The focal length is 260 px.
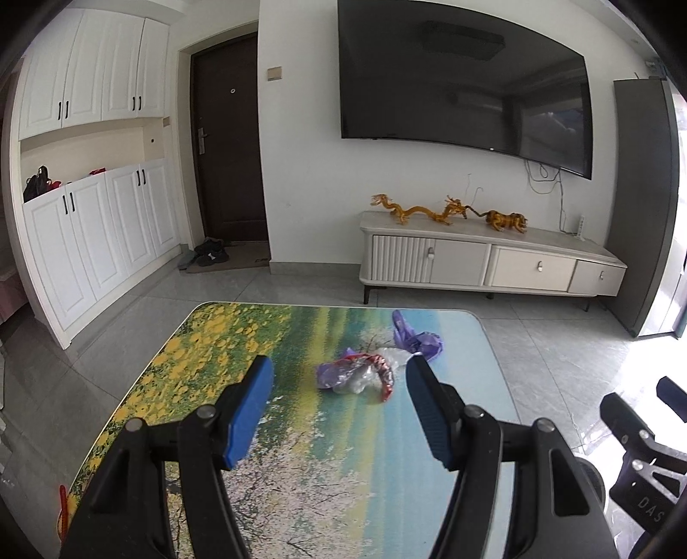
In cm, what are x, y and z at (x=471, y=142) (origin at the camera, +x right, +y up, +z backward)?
(66.4, 74.4, -106.0)

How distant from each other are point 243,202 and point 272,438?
2183 millimetres

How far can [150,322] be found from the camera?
1.245 meters

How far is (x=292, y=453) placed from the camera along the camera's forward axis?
0.821 ft

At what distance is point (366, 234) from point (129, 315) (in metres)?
1.554

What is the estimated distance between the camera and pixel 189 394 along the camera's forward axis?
12.36 inches

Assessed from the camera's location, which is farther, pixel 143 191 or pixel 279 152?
pixel 143 191

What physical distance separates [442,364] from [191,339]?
428 millimetres

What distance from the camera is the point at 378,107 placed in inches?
41.15

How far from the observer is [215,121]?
1.763 m

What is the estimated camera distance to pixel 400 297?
138.6 cm

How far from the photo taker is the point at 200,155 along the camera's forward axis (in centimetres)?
192.5

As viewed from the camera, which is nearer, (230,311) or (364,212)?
(230,311)

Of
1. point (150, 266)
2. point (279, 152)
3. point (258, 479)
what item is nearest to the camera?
point (258, 479)

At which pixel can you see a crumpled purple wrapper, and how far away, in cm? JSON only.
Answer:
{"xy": [415, 339], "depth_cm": 36.1}

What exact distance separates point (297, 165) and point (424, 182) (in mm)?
687

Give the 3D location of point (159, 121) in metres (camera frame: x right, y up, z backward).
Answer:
(-1.582, 1.480, -1.550)

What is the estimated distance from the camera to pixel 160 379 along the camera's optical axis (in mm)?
334

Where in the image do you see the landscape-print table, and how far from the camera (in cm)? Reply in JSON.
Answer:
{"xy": [301, 452], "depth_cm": 25.2}
